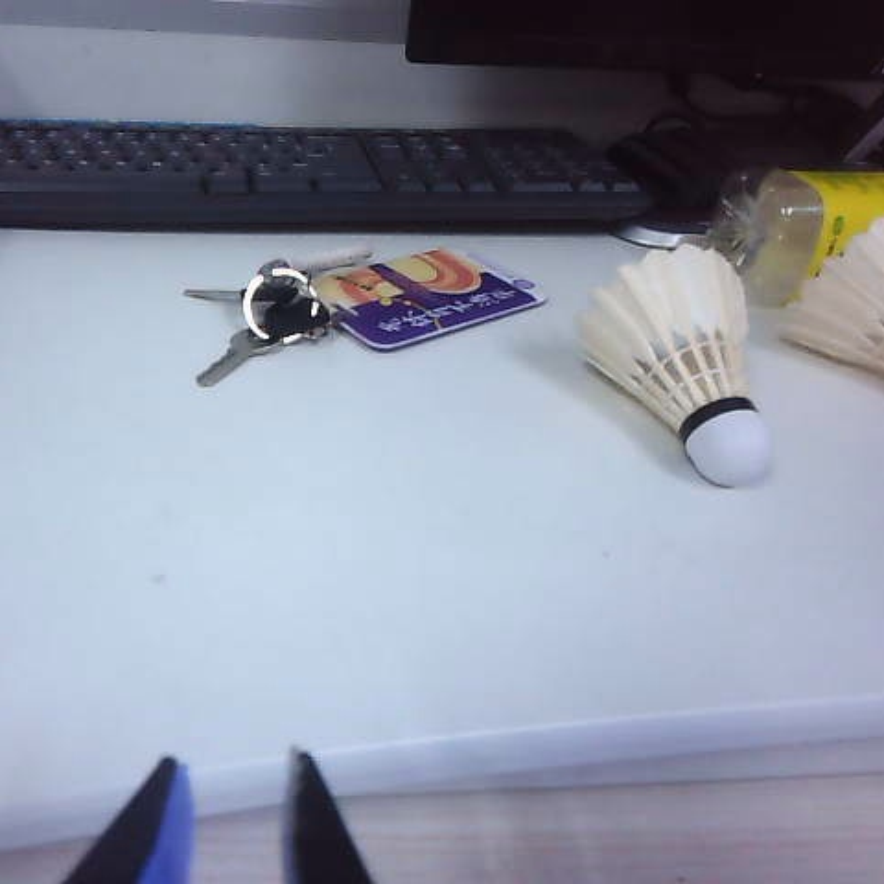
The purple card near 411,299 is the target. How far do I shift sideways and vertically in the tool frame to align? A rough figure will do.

right: 2 in, down: 2 in

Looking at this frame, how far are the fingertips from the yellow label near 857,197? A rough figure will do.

17 in

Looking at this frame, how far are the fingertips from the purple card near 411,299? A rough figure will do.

12 in

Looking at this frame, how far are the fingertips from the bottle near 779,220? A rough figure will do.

16 in

